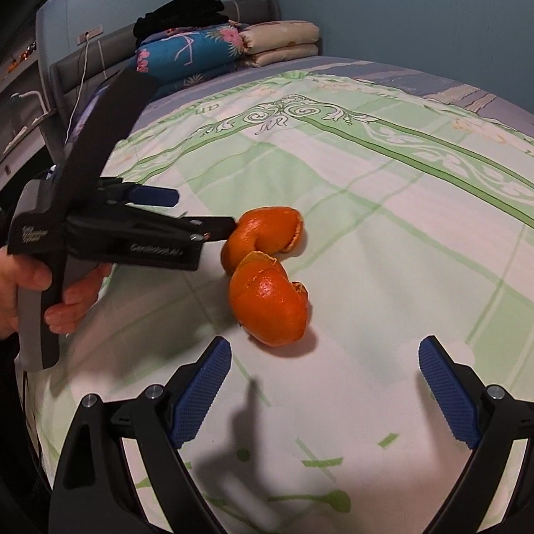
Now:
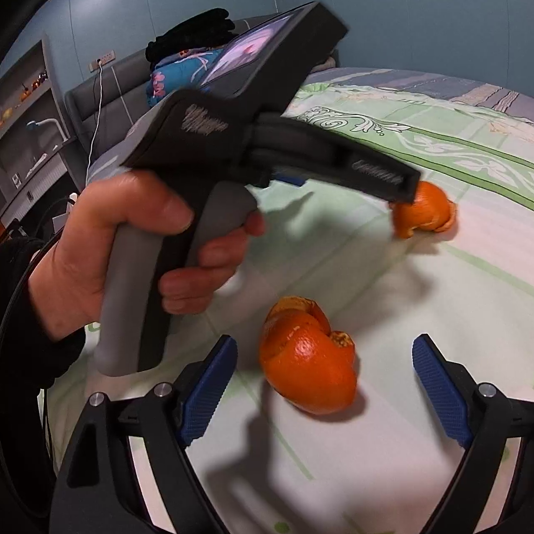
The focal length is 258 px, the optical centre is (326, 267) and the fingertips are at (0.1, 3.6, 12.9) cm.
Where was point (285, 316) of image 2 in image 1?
[251, 263]
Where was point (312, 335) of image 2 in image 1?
[273, 278]
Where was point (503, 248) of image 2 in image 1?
[444, 225]
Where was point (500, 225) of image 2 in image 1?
[445, 207]
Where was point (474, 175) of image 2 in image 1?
[429, 165]
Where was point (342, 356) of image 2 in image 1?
[297, 299]
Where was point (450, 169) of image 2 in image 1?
[407, 158]
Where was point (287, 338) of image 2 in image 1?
[253, 279]
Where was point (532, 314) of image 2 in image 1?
[465, 280]
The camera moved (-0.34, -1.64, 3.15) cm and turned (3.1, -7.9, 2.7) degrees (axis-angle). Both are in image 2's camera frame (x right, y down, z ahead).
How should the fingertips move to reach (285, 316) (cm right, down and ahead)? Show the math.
Same point in image 1: (251, 263)
Lens distortion: small
Without the rotation = (251, 263) rotated by (-3.1, 7.9, -2.7) degrees = (288, 280)
Shift in y = 280 - 316 = -36 px
Pixels from centre = 280 - 267 = 13 px
Depth = (focal length * move down - pixels from centre * move ahead) / shift = (258 * (-1.64) - 13 * 3.15) / (-36) = (-423.12 - 40.95) / (-36) = -464.07 / (-36) = 12.9 cm
Right of the camera = (x - centre x) * depth / focal length = (285 - 326) * 12.9 / 258 = -2.0 cm
Down from the camera = (y - centre y) * depth / focal length = (316 - 267) * 12.9 / 258 = 2.5 cm
Offset = (right, down, depth) - fingertips = (-2.0, 2.5, 12.9) - (0.1, 3.6, 12.9) = (-2.1, -1.1, 0.0) cm
Would the fingertips close on that exact spot? maybe
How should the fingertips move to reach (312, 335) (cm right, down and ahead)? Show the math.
Same point in image 1: (273, 278)
Lens distortion: small
Without the rotation = (273, 278) rotated by (-3.1, 7.9, -2.7) degrees = (310, 293)
Shift in y = 293 - 335 = -42 px
Pixels from centre = 293 - 267 = 26 px
Depth = (focal length * move down - pixels from centre * move ahead) / shift = (258 * (-1.64) - 26 * 3.15) / (-42) = (-423.12 - 81.9) / (-42) = -505.02 / (-42) = 12.0 cm
Right of the camera = (x - centre x) * depth / focal length = (312 - 326) * 12.0 / 258 = -0.7 cm
Down from the camera = (y - centre y) * depth / focal length = (335 - 267) * 12.0 / 258 = 3.2 cm
Offset = (right, down, depth) - fingertips = (-0.7, 3.2, 12.0) - (0.1, 3.6, 12.9) = (-0.8, -0.4, -0.9) cm
Would the fingertips close on that exact spot? yes
